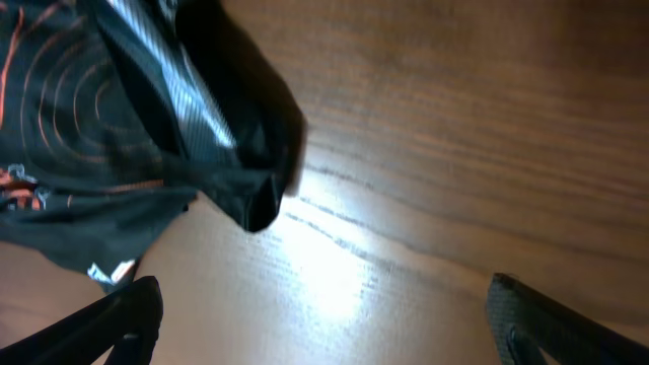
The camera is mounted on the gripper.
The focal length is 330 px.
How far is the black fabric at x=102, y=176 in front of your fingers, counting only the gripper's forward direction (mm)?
Close to 103 millimetres.
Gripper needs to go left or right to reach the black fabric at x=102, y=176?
My answer: left.
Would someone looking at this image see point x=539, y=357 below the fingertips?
Yes.
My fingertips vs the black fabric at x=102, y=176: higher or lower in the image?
In the image, the fingertips appear lower than the black fabric at x=102, y=176.
